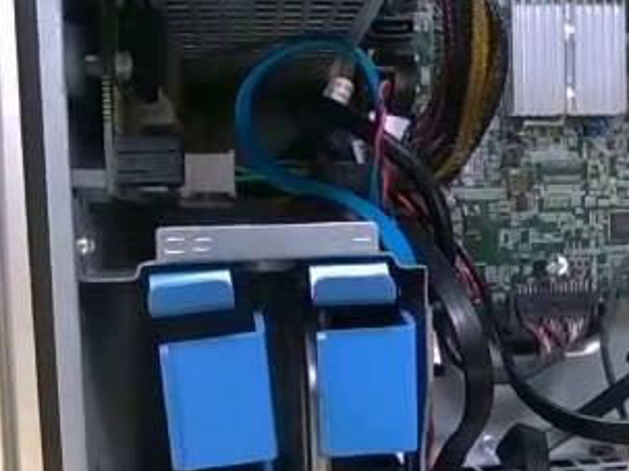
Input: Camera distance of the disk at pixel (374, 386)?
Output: 16.4 cm
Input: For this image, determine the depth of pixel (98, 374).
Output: 16.4 cm
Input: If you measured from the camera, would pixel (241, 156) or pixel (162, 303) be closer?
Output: Pixel (162, 303)
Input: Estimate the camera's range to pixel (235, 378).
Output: 16.2 cm
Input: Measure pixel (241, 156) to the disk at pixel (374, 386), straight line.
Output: 8.8 cm
